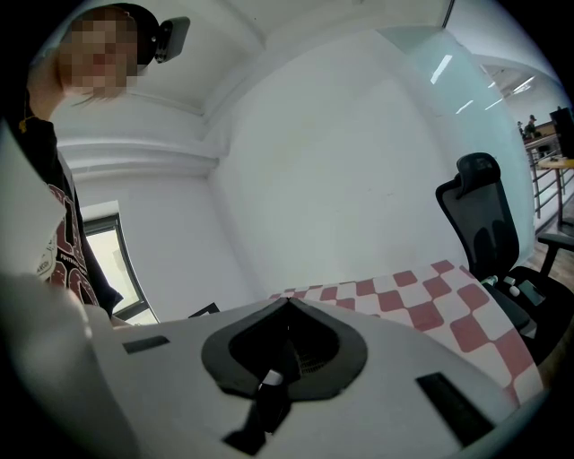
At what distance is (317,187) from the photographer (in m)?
0.97

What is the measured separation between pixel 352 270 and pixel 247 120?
5.408 ft

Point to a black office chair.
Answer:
(484,224)

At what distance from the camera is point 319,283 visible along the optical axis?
1.14m

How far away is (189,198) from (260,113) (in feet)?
3.74

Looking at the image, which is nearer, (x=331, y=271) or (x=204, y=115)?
(x=331, y=271)

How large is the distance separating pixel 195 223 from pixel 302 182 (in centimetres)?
117.6

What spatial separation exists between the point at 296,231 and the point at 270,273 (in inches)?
22.73

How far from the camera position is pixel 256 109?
101.6cm

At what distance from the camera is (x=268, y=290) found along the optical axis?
146.2 cm

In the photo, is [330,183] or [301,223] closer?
[330,183]

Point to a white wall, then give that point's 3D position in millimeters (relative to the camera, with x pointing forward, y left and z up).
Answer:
(341, 178), at (876, -368, 353)

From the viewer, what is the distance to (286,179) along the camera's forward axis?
1.06 metres

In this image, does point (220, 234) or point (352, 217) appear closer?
point (352, 217)

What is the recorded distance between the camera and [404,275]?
0.36m

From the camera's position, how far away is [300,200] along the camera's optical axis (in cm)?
105.0

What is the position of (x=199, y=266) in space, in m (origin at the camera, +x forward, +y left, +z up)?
(1.205, 0.895, -0.375)

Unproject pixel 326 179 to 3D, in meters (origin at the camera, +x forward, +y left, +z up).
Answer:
(0.924, -0.271, 0.359)

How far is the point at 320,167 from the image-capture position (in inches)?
36.15
